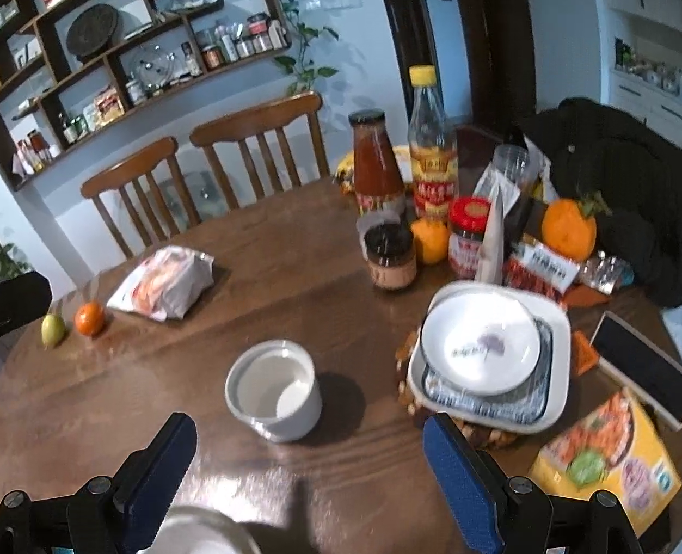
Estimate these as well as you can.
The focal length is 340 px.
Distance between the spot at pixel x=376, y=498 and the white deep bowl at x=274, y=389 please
approximately 15.2 cm

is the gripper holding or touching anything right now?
No, the fingers are open and there's nothing between them.

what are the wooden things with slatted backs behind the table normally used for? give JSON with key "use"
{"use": "sitting on"}

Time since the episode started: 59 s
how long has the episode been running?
59 s

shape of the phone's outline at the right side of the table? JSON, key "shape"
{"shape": "rectangular"}

